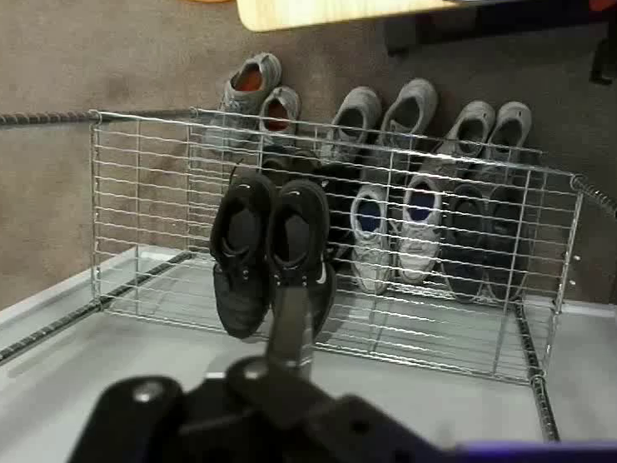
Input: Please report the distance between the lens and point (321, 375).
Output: 3.9 ft
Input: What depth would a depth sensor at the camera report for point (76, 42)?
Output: 6.1 ft
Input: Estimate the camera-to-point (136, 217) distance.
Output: 6.4 ft
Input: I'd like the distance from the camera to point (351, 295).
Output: 5.3 ft
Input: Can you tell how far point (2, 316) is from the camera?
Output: 4.6 ft
